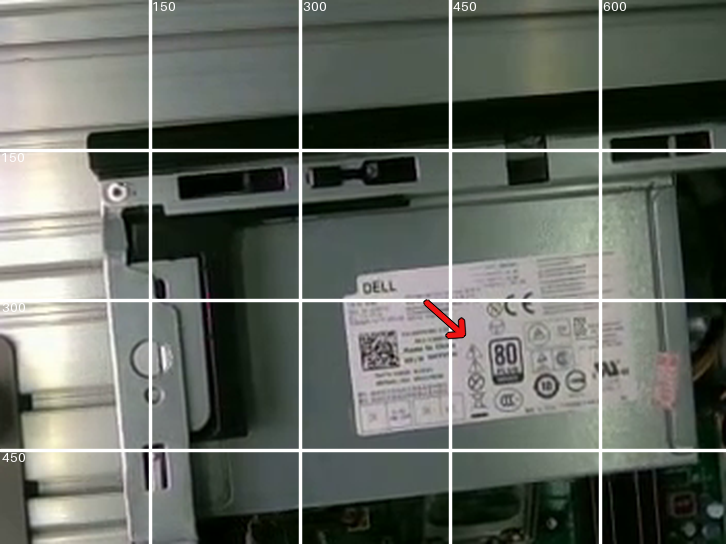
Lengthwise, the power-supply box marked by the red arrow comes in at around 4.8 inches.
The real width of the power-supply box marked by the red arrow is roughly 3.1 inches.
